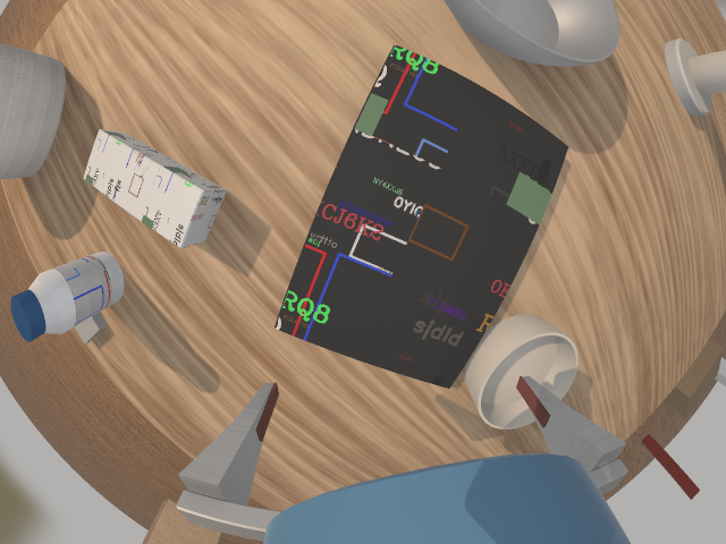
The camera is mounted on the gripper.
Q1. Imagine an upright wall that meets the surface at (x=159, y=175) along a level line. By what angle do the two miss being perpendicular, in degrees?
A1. About 1 degree.

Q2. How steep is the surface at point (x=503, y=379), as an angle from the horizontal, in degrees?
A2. About 0 degrees.

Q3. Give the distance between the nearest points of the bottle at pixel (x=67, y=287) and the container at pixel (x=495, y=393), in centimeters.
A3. About 26.6 cm.

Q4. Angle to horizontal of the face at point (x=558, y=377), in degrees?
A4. About 88 degrees.

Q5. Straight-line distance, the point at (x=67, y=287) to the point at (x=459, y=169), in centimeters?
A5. About 25.2 cm.

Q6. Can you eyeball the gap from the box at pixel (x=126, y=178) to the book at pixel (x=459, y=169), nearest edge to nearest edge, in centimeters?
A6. About 5.8 cm.

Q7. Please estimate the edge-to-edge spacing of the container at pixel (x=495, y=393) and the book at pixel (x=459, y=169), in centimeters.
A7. About 0.5 cm.

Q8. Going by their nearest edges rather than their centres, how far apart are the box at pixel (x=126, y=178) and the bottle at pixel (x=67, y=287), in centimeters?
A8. About 5.5 cm.

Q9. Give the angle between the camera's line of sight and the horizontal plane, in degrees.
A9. About 75 degrees.

